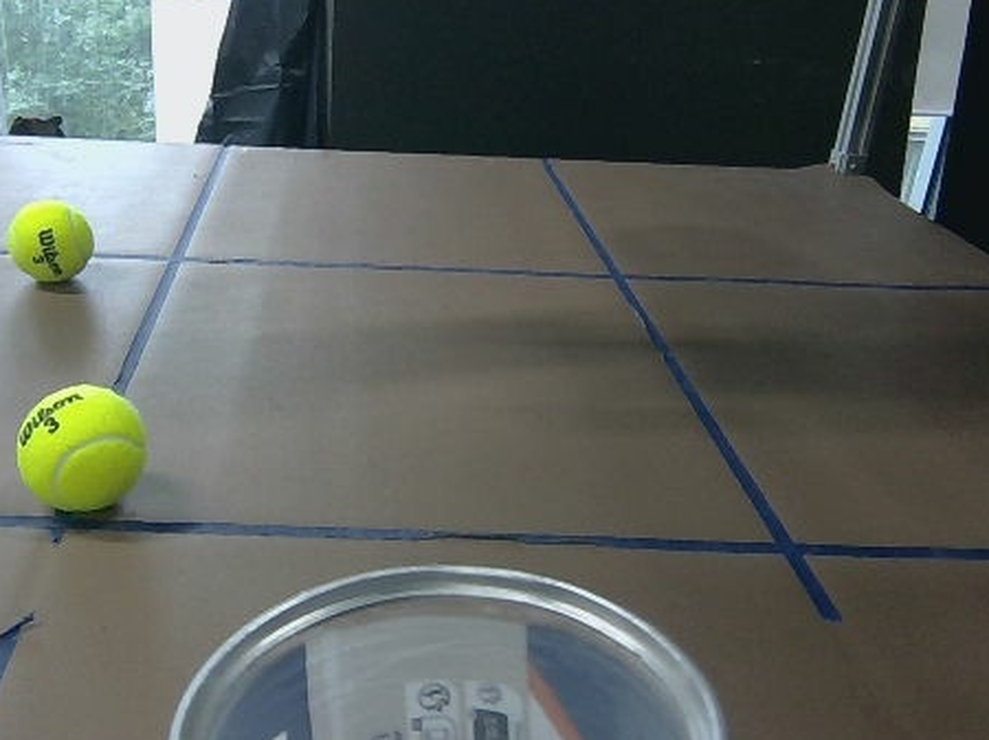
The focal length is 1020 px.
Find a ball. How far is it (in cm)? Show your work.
Pixel: (82, 446)
Edge pixels: (18, 447), (146, 447)
Size in pixels = 146 - 18 = 128 px
Actual size ~ 6.5 cm
Distance = focal length * actual size / size in pixels = 1020 * 6.5 / 128 = 51.8 cm
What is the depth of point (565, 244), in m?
1.007
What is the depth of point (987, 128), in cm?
111.8
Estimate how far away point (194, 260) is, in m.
0.915
